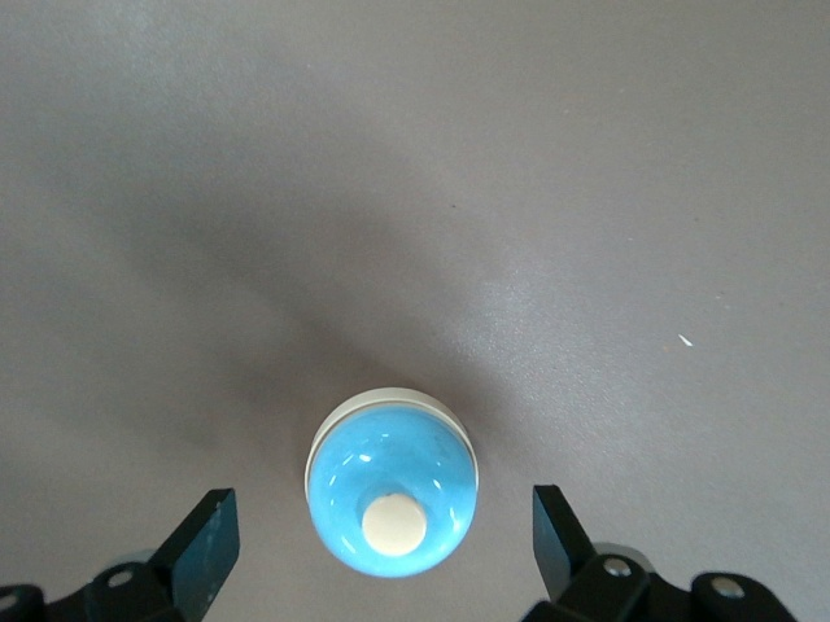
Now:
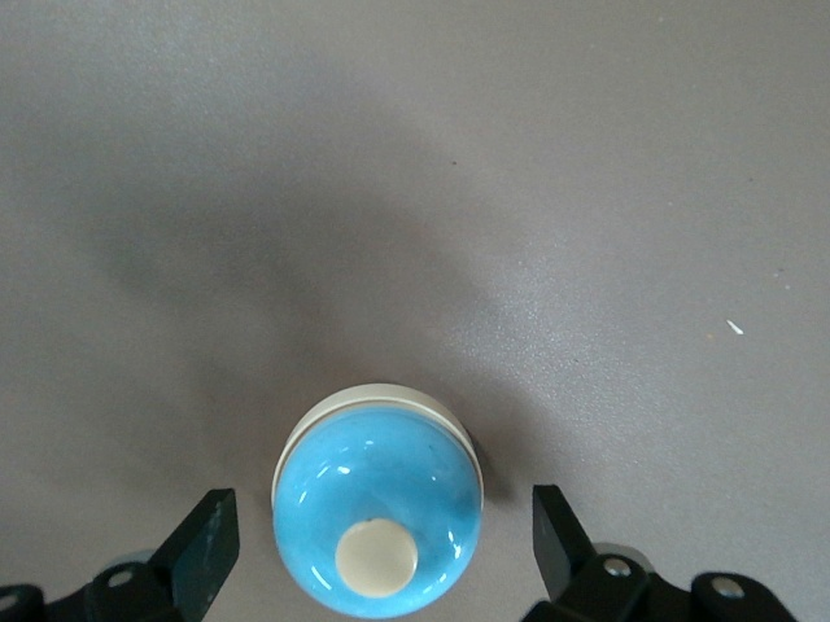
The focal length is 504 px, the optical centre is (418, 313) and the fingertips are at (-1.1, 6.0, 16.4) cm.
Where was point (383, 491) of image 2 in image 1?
[398, 473]
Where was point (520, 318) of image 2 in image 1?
[508, 333]
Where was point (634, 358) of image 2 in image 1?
[603, 365]
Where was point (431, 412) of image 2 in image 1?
[433, 409]
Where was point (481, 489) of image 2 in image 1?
[476, 472]
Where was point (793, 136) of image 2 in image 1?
[729, 184]
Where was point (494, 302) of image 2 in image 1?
[487, 320]
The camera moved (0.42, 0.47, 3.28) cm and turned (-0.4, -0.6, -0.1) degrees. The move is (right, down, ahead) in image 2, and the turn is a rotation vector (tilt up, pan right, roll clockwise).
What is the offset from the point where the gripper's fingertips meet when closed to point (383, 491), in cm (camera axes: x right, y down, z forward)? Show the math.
Match in image 1: (398, 473)
Lens distortion: small
With the camera's turn undone = (398, 473) rotated by (0.4, 0.6, 0.1) degrees = (403, 469)
Shift in y = 469 − 491 = -22 px
Pixels from centre = 469 − 313 = 156 px
Depth = (focal length × move down − pixels from centre × move ahead) ÷ shift = (504 × 0.47 − 156 × 3.28) ÷ (-22) = (236.88 − 511.68) ÷ (-22) = -274.8 ÷ (-22) = 12.5 cm
Right of the camera = (x − centre x) × depth ÷ focal length = (383 − 418) × 12.5 ÷ 504 = -0.9 cm
Down from the camera = (y − centre y) × depth ÷ focal length = (491 − 313) × 12.5 ÷ 504 = 4.4 cm
Offset = (right, down, depth) − fingertips = (-0.9, 4.4, 12.5) − (-1.1, 6.0, 16.4) = (0.2, -1.6, -3.9) cm
If I closed now, would that point be between the fingertips? no
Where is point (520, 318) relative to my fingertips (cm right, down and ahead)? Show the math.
Match in image 1: (508, 333)
Lens distortion: small
With the camera's turn undone = (508, 333) rotated by (0.4, 0.6, 0.1) degrees = (513, 330)
Shift in y = 330 − 318 = 12 px
Pixels from centre = 330 − 313 = 17 px
Depth = (focal length × move down − pixels from centre × move ahead) ÷ shift = (504 × 0.47 − 17 × 3.28) ÷ 12 = (236.88 − 55.76) ÷ 12 = 181.12 ÷ 12 = 15.1 cm
Right of the camera = (x − centre x) × depth ÷ focal length = (520 − 418) × 15.1 ÷ 504 = 3.1 cm
Down from the camera = (y − centre y) × depth ÷ focal length = (318 − 313) × 15.1 ÷ 504 = 0.1 cm
Offset = (right, down, depth) − fingertips = (3.1, 0.1, 15.1) − (-1.1, 6.0, 16.4) = (4.2, -5.9, -1.3) cm
If I closed now, would that point be between the fingertips? no
